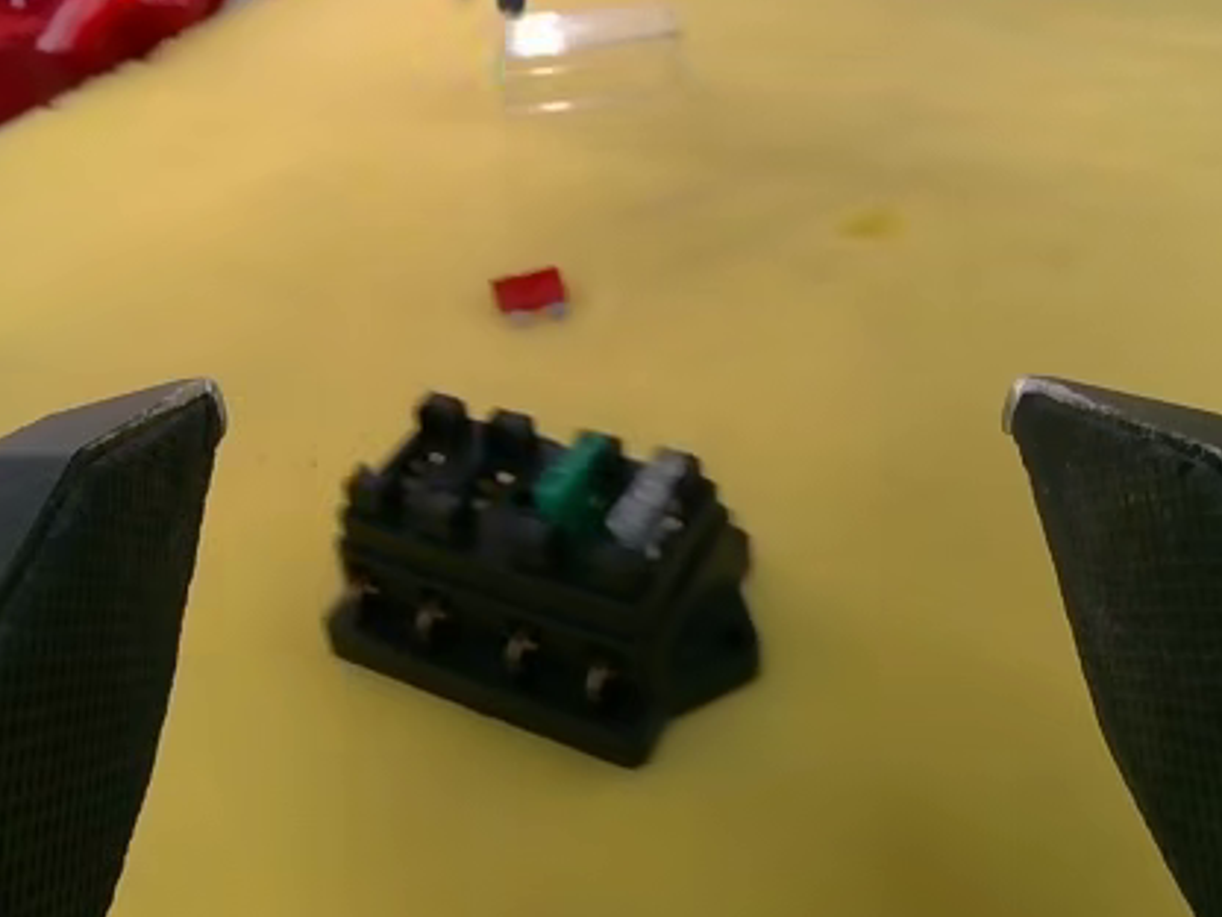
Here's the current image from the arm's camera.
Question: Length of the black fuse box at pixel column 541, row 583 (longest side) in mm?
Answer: 74 mm

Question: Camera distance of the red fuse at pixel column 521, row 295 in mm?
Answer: 304 mm

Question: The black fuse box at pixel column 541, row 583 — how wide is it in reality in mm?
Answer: 50 mm

